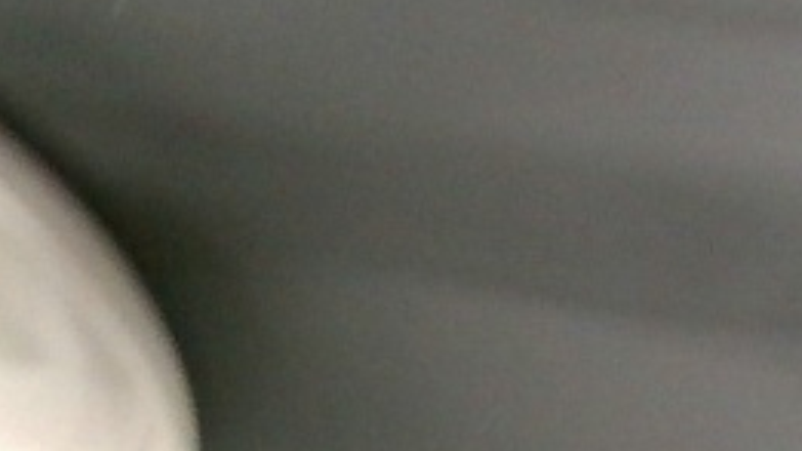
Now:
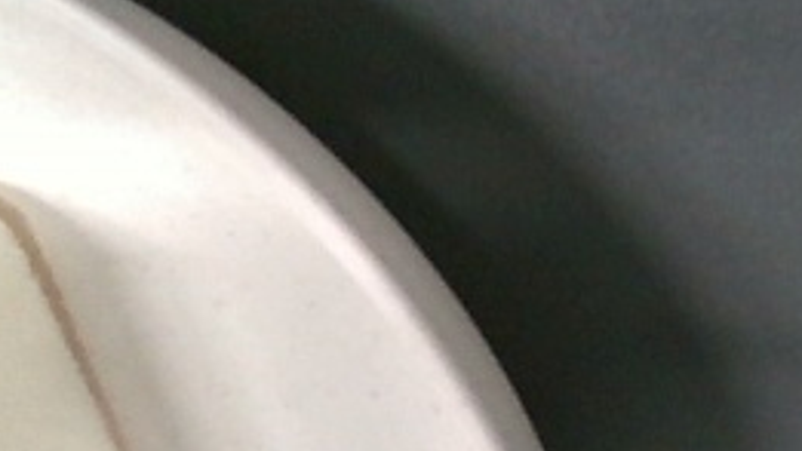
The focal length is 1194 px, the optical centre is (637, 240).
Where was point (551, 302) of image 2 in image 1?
[84, 209]
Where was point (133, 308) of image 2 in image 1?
out of view
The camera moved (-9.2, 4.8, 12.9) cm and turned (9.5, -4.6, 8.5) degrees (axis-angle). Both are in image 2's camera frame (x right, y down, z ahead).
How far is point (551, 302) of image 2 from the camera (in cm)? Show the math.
Same point in image 1: (84, 209)
Lens distortion: small
Corrected for the turn = (84, 209) rotated by (-9.5, 4.6, -8.5) degrees = (205, 479)
Disparity in x = 205 − 551 = -346 px
Pixels from centre = 205 − 637 = -432 px
Depth = (focal length × move right − pixels from centre × move ahead) / disparity = (1194 × (-9.2) − (-432) × 12.9) / (-346) = (-10984.8 − (-5572.8)) / (-346) = -5412 / (-346) = 15.6 cm
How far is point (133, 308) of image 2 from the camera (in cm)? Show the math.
Same point in image 1: out of view, so can't triangulate
Depth by eye ≈ 16.1 cm
